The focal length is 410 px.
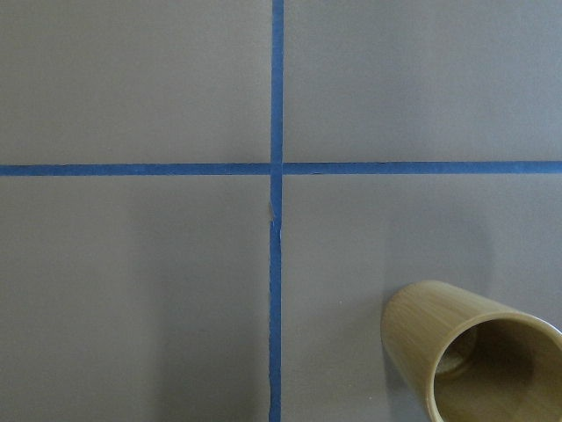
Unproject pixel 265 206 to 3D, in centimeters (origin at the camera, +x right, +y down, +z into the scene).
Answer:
(-1.4, -0.3, 35.0)

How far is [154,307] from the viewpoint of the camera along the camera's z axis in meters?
0.352

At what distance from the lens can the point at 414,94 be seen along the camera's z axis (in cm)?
34.6

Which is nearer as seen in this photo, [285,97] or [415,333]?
[415,333]

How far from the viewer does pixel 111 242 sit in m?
0.356

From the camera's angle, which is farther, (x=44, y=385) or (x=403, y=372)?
(x=44, y=385)

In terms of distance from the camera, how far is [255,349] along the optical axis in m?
0.347

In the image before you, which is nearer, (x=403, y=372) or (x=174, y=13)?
(x=403, y=372)

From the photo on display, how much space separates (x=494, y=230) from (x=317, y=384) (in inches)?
7.77

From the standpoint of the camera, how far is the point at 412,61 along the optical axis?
0.347 m

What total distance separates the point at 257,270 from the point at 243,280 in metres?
0.015

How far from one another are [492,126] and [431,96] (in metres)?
0.056

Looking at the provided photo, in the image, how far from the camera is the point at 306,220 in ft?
1.142

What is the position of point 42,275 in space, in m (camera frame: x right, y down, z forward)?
(-0.212, 0.058, 0.358)

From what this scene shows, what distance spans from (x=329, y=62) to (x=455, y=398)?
11.19 inches

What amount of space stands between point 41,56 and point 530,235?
1.487 ft

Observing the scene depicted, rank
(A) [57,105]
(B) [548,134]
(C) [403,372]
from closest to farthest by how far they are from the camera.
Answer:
(C) [403,372] < (B) [548,134] < (A) [57,105]

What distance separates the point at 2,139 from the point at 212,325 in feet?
0.826

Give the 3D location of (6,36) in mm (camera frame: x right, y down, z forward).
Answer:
(-250, -157, 367)

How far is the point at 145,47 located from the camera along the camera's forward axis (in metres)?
0.359

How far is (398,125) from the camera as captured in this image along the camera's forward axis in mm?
346

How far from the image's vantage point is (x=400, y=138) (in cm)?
34.6

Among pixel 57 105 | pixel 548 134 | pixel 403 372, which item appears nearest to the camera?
pixel 403 372
